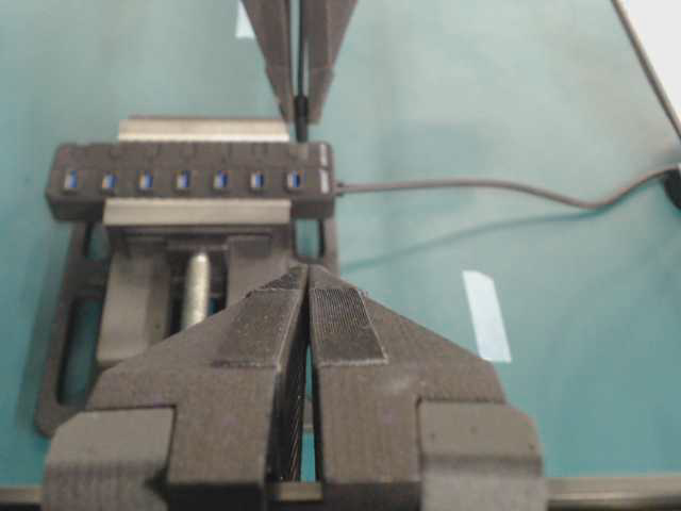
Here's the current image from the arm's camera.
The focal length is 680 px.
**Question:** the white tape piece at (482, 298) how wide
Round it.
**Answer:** Around 2 cm.

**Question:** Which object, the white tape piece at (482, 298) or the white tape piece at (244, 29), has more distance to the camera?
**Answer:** The white tape piece at (244, 29).

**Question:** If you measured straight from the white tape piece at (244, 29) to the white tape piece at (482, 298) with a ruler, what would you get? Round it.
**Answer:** Around 30 cm.

